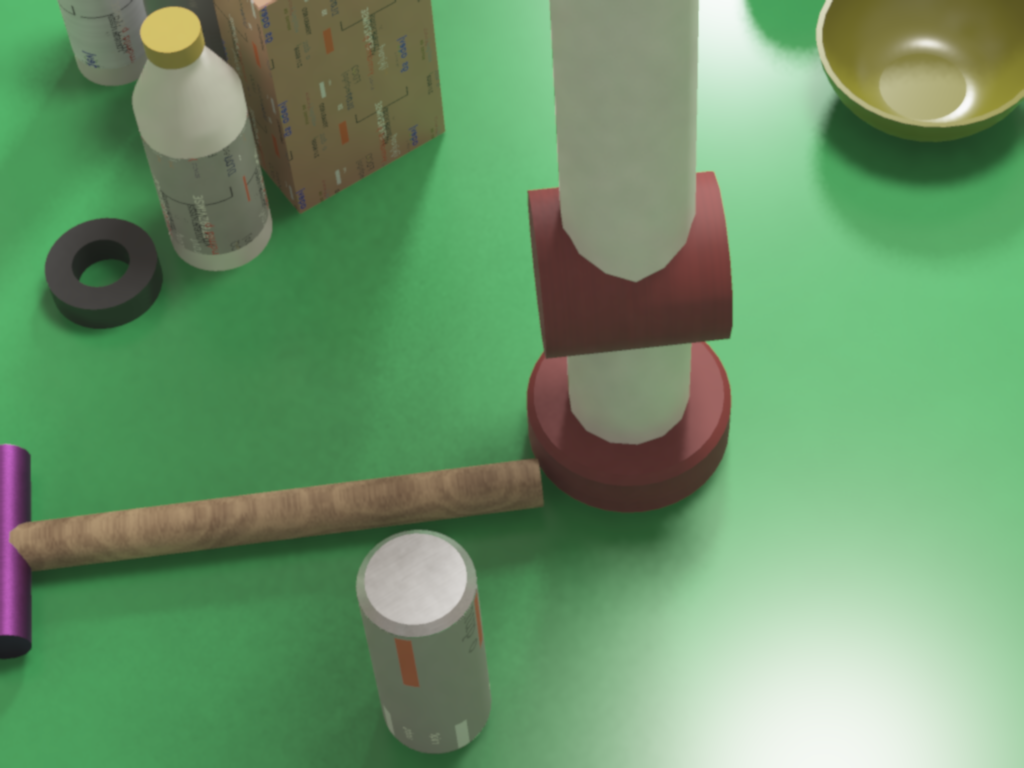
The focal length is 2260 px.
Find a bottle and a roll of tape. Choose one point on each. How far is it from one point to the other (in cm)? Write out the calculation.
Bottle: at (200, 145), depth ≈ 116.0 cm
Roll of tape: at (111, 297), depth ≈ 122.1 cm
Gap in the image plane ≈ 9.5 cm
Depth gap = 122.1 - 116.0 = 6.1 cm
Distance = sqrt(gap in the image plane^2 + depth gap^2) = sqrt(9.5^2 + 6.1^2) = 11.3 cm
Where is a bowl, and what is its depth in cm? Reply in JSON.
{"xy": [925, 63], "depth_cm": 130.3}
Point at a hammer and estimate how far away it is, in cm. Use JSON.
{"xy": [229, 522], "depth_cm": 113.7}
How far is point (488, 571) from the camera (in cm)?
114.2
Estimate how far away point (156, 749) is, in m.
1.097
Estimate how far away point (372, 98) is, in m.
1.233
